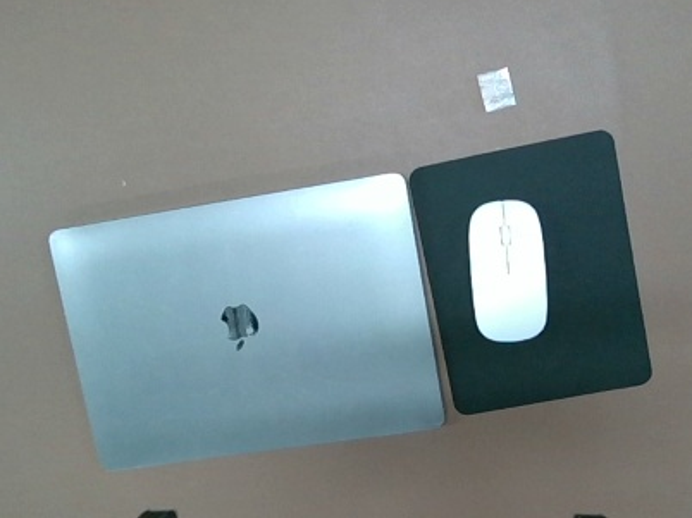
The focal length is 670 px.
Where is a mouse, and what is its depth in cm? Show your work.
Location: (506, 231)
Opposite edges: (503, 200), (512, 340)
Span in the image = √((512 - 503)² + (340 - 200)²) = 140 px
Physical span ≈ 11.4 cm
Distance = focal length · physical span / span in the image = 670 · 11.4 / 140 = 54.6 cm
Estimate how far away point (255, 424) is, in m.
0.559
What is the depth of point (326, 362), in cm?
54.7
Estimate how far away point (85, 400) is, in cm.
57.1
